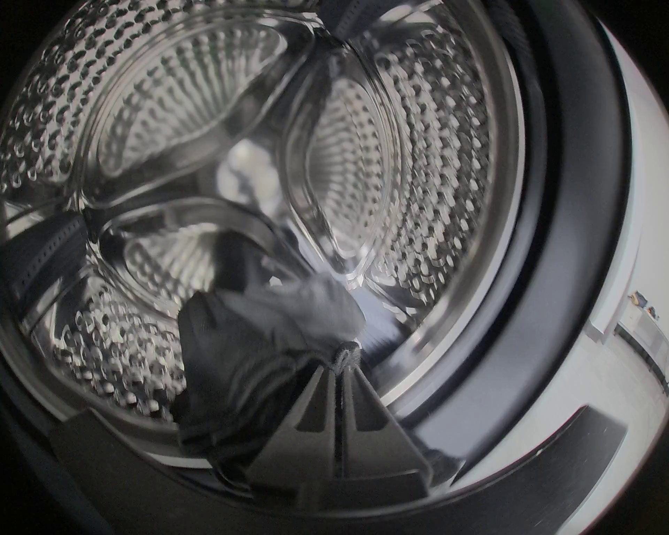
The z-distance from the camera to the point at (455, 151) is 19.2 cm.
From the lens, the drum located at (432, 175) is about 23.7 cm away.
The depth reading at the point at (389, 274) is 31.6 cm.
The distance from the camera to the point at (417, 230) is 28.0 cm.
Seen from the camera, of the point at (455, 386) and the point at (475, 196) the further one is the point at (475, 196).
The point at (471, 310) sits 11.2 cm from the camera.
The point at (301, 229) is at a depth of 25.6 cm.
